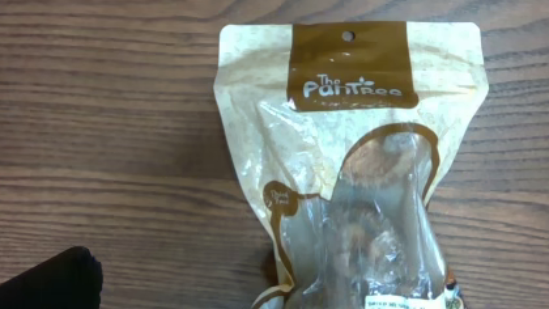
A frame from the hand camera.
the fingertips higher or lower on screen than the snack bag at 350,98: lower
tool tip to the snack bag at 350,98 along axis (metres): 0.139
